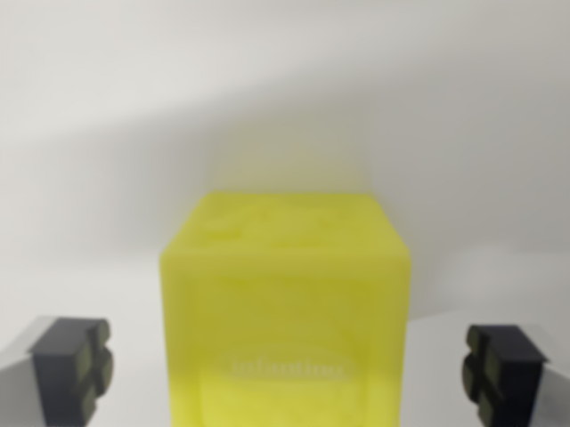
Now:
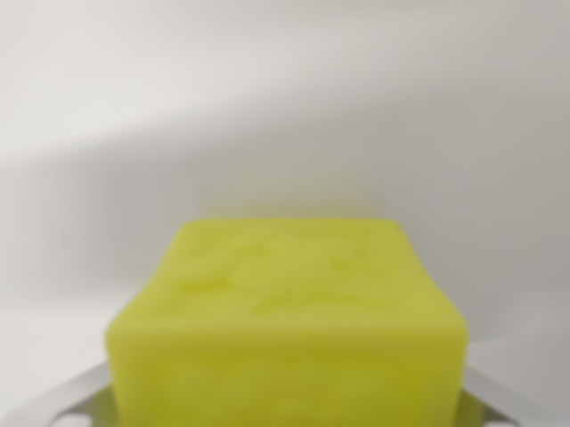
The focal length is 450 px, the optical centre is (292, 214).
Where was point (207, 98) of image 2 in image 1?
[218, 96]
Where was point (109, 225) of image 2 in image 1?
[134, 204]
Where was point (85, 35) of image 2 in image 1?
[117, 43]
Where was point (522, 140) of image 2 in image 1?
[483, 134]
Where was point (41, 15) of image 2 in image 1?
[80, 26]
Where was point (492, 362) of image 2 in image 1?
[460, 326]
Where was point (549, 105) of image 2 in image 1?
[505, 104]
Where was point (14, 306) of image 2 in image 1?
[50, 274]
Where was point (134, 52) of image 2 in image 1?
[158, 57]
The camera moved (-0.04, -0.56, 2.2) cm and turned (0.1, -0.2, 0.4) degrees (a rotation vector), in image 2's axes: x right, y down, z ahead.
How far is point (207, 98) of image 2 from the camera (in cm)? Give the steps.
Same point in image 1: (218, 96)
Lens distortion: small
With the camera's turn undone = (218, 96) rotated by (-0.1, 0.2, -0.4) degrees = (219, 97)
Shift in x = 219 - 207 = 12 px
Pixels from centre = 219 - 292 = -73 px
Depth = (focal length * move right - pixels from centre * move ahead) / shift = (450 * (-0.04) - (-73) * 2.2) / 12 = (-18 - (-160.6)) / 12 = 142.6 / 12 = 11.9 cm
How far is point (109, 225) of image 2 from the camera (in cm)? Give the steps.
Same point in image 1: (134, 204)
Lens distortion: small
With the camera's turn undone = (134, 204) rotated by (-0.1, 0.2, -0.4) degrees = (136, 206)
Shift in x = 136 - 109 = 27 px
Pixels from centre = 136 - 292 = -156 px
Depth = (focal length * move right - pixels from centre * move ahead) / shift = (450 * (-0.04) - (-156) * 2.2) / 27 = (-18 - (-343.2)) / 27 = 325.2 / 27 = 12.0 cm
